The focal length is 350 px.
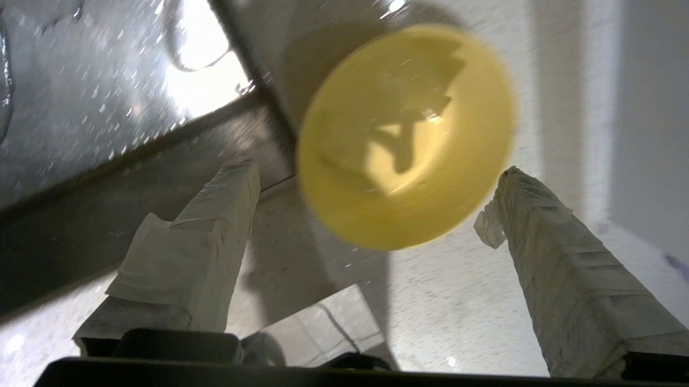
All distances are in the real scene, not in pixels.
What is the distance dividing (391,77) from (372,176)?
0.064 metres

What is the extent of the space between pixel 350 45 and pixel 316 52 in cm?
2.0

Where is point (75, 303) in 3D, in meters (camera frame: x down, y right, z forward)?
(0.071, -0.175, 0.221)

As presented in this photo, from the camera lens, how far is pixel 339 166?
22.6cm

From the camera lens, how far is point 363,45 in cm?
19.3

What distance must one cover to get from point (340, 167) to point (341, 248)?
64 millimetres

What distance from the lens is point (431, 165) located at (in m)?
0.236

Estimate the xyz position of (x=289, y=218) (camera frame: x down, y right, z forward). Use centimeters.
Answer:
(1.7, -3.9, 23.5)

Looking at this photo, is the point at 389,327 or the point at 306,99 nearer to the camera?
the point at 306,99

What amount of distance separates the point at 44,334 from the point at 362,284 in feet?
0.706

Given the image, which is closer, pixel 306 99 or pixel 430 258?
pixel 306 99

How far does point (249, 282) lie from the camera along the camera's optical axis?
0.248 meters

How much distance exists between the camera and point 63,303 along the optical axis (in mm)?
219

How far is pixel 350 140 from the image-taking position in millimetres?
222

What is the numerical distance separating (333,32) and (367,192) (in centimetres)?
10.1

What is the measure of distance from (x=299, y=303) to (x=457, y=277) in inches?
5.23

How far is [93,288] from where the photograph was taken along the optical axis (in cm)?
21.9

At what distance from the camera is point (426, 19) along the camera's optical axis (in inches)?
7.93

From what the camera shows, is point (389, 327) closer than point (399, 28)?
No

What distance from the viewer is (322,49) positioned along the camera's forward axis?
0.197 meters

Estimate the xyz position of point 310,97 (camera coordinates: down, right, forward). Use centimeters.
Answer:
(-5.7, -2.1, 20.4)
